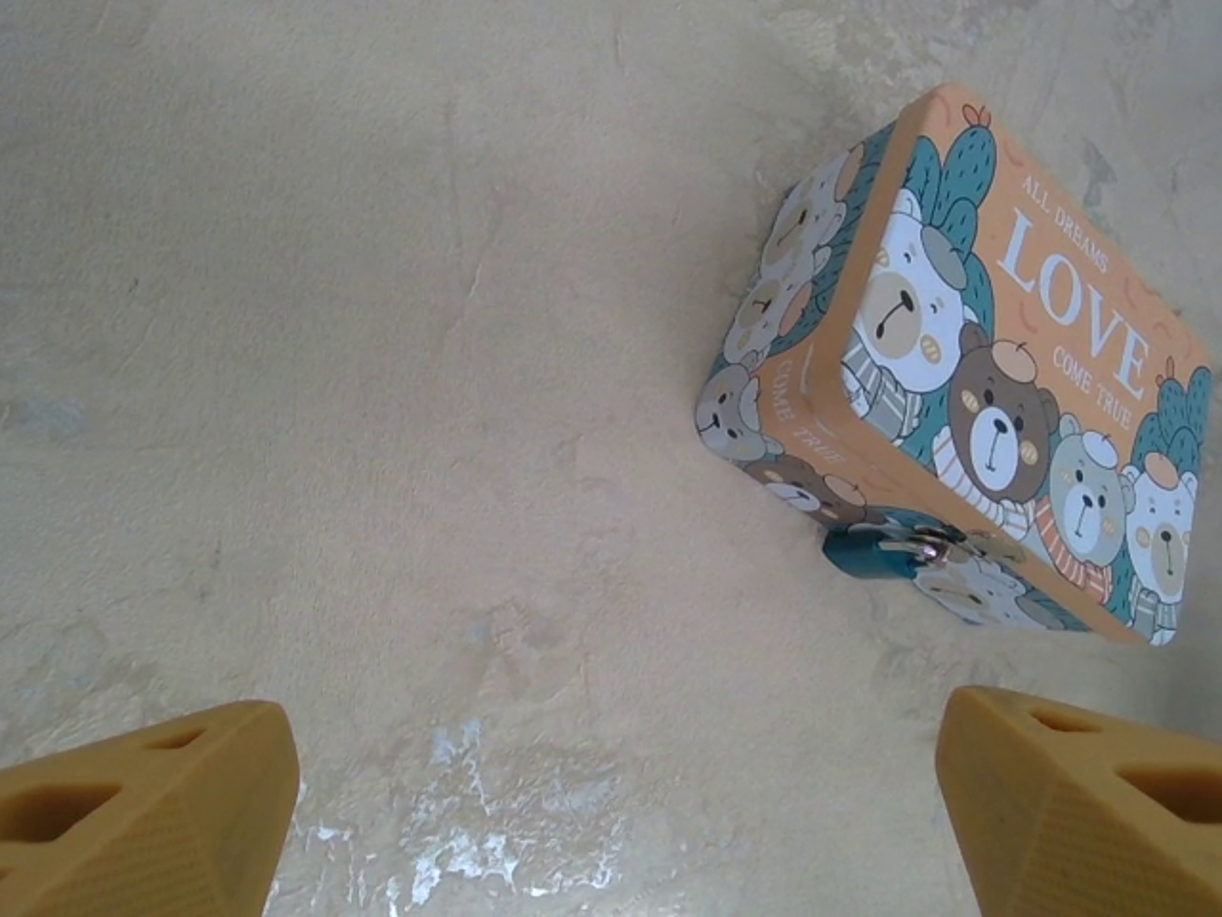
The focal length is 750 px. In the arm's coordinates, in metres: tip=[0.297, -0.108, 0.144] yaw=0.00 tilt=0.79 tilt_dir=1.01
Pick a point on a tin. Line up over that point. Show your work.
Tin: at (1012, 365)
Spot straight below the gripper: (384, 655)
Error right in the picture ≈ 0.173 m
Error up in the picture ≈ 0.089 m
Picture right, in the arm's axes = (cos(yaw), sin(yaw)) = (cos(0.00), sin(0.00)) = (1.000, 0.000)
Picture up, in the arm's axes = (-sin(yaw), cos(yaw)) = (0.000, 1.000)
Move = error right × picture right + error up × picture up = 0.173 × (1.000, 0.000) + 0.089 × (0.000, 1.000) = (0.173, 0.089) m
New position = tip + move = (0.297, -0.108) + (0.173, 0.089) = (0.470, -0.019) m
Distance to move = √(0.173² + 0.089²) = 0.195 m
Already lined up (within 0.02 m)? 0.195 ≥ 0.02, so no
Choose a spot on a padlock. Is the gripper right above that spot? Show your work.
Padlock: at (881, 551)
Spot straight below the gripper: (384, 655)
Error right in the picture ≈ 0.166 m
Error up in the picture ≈ 0.033 m
Picture right, in the arm's axes = (cos(yaw), sin(yaw)) = (cos(0.00), sin(0.00)) = (1.000, 0.000)
Picture up, in the arm's axes = (-sin(yaw), cos(yaw)) = (0.000, 1.000)
Move = error right × picture right + error up × picture up = 0.166 × (1.000, 0.000) + 0.033 × (0.000, 1.000) = (0.166, 0.033) m
New position = tip + move = (0.297, -0.108) + (0.166, 0.033) = (0.463, -0.075) m
Distance to move = √(0.166² + 0.033²) = 0.169 m
Lined up (within 0.02 m)? 0.169 ≥ 0.02, so no
